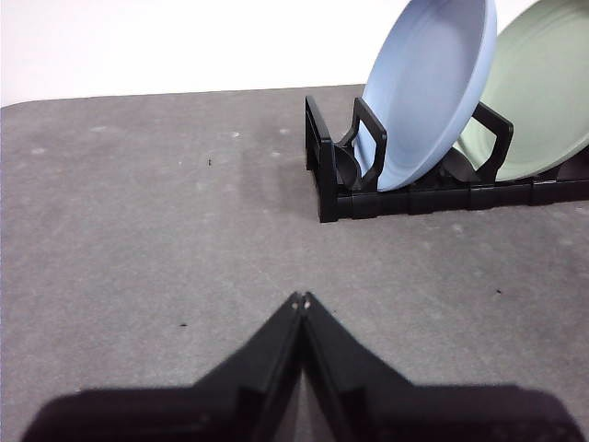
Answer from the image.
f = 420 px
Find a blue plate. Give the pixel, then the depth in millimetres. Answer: (428, 87), 382 mm
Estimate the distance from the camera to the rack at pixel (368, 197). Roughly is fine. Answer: 368 mm
